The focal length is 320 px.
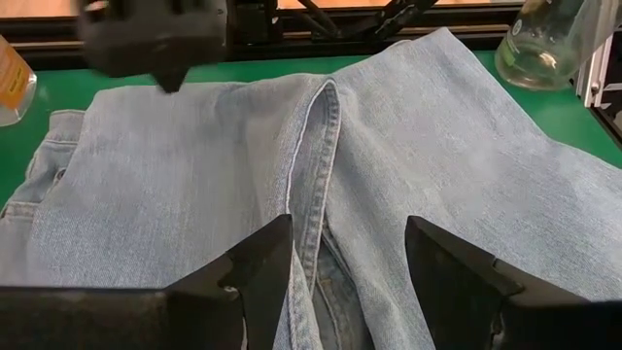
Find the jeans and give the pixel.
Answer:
[311,185]

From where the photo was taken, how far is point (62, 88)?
0.323m

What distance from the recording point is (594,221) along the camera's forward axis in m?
0.253

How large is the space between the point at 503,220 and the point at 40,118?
0.433 meters

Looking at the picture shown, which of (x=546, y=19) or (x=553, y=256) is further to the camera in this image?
(x=546, y=19)

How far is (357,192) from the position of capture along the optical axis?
260mm

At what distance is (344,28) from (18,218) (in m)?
0.360

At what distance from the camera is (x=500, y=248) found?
243 millimetres

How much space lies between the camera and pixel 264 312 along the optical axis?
0.229ft

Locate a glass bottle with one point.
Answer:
(539, 44)

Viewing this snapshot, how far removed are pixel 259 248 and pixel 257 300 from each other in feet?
0.055

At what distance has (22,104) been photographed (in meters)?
0.302

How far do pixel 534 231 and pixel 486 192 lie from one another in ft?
0.151

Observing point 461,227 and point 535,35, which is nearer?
point 461,227

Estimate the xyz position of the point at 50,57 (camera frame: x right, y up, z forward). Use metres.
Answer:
(-0.284, 0.130, 0.336)

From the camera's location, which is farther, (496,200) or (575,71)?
(575,71)

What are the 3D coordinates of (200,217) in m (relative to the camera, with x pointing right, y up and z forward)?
(-0.090, -0.031, 0.251)

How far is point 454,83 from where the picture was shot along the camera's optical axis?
13.02 inches

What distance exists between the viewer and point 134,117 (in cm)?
28.8
